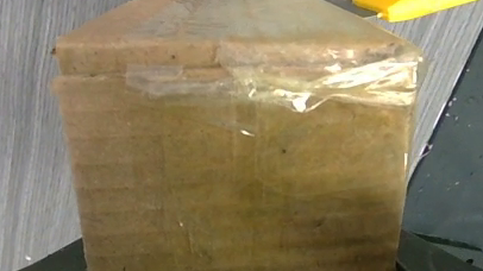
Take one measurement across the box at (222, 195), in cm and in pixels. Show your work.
Real span ≈ 5.1 cm
Edges: (77, 195), (403, 195)
Apparent span = 403 - 77 = 326 px
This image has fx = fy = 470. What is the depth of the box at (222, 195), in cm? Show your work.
Depth = focal length · real span / apparent span = 470 · 5.1 / 326 = 7.4 cm
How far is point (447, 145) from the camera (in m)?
0.291
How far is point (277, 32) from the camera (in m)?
0.070
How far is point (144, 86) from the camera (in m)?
0.065
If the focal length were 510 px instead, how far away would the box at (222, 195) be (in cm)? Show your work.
Depth = focal length · real span / apparent span = 510 · 5.1 / 326 = 8.0 cm
